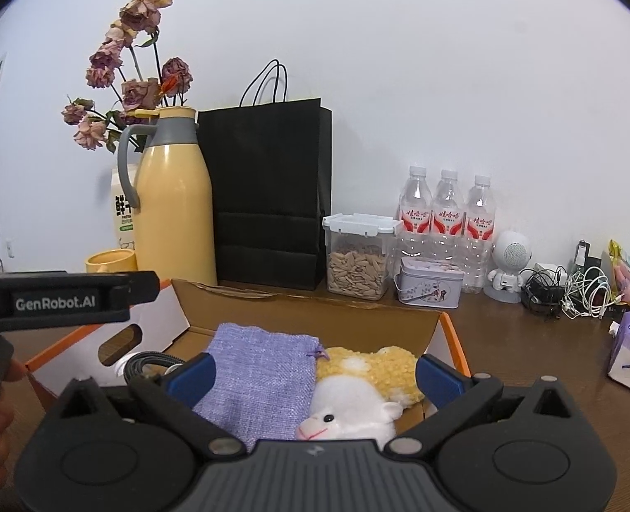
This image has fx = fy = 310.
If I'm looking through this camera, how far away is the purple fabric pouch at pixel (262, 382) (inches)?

8.4

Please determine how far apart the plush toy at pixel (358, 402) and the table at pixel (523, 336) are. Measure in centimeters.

34.9

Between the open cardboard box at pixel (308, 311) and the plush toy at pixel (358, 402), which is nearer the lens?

plush toy

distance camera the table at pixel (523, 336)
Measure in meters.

0.376

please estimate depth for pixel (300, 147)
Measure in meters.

0.485

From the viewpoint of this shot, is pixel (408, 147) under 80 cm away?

yes

